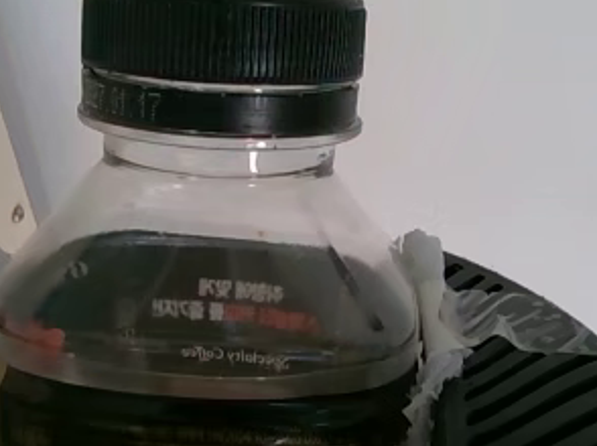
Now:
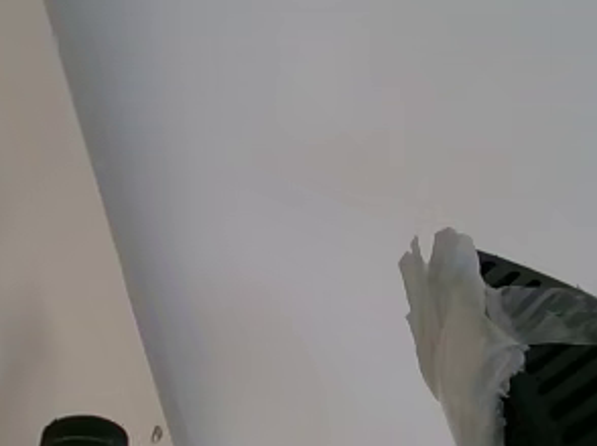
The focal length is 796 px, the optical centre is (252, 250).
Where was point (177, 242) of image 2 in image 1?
out of view
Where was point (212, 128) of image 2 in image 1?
out of view
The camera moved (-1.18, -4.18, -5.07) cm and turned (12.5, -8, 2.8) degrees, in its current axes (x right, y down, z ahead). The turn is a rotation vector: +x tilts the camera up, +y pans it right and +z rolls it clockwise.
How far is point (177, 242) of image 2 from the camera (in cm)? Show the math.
In image 1: out of view, so can't triangulate
Depth by eye ≈ 59.4 cm
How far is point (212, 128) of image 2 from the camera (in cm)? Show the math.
In image 1: out of view, so can't triangulate
Depth by eye ≈ 51.3 cm
